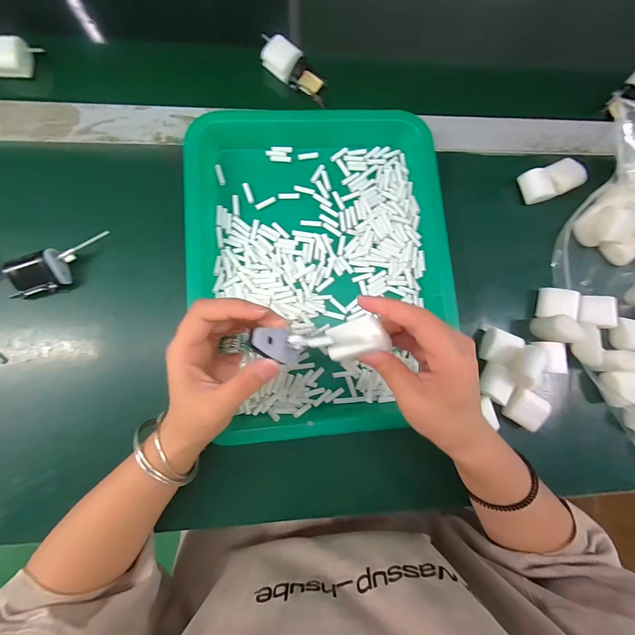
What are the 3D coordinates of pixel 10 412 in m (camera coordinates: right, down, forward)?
(-0.292, 0.091, 0.277)

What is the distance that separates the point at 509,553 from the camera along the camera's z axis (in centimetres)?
24.2

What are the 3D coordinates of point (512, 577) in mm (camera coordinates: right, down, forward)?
(148, 198, 221)

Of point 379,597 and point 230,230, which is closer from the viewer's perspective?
point 379,597

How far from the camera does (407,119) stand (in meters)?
0.316

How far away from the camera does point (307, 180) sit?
1.072 feet

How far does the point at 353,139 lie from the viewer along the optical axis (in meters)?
0.333

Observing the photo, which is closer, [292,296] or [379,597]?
[379,597]

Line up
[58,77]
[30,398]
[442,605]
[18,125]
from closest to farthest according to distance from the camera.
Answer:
[442,605]
[30,398]
[18,125]
[58,77]

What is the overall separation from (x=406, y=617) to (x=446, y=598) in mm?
30

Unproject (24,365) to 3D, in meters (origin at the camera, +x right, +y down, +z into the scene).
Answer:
(-0.280, 0.046, 0.278)

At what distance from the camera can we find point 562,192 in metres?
0.337

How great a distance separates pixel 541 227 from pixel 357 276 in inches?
9.15

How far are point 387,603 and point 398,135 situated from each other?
42.3cm

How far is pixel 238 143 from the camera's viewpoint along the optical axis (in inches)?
12.54

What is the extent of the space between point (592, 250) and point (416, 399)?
333 mm

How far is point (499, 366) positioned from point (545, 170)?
0.245m

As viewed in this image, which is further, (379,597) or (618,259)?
(618,259)

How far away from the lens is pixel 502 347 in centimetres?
29.7

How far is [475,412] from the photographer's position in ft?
0.651

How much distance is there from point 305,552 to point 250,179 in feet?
1.218

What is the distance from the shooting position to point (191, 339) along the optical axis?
18.3cm

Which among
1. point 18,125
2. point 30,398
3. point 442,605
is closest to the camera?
point 442,605
